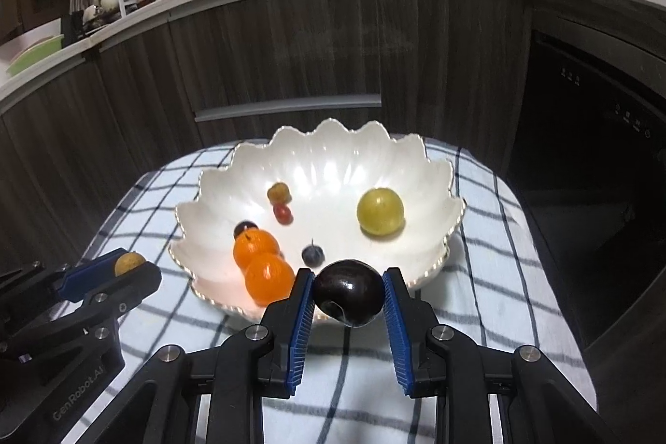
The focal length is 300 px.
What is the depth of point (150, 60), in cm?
71.2
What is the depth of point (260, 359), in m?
0.07
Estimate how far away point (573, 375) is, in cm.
15.5
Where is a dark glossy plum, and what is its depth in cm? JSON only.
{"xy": [347, 289], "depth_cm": 10.6}
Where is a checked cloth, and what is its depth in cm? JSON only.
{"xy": [350, 431], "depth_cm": 16.4}
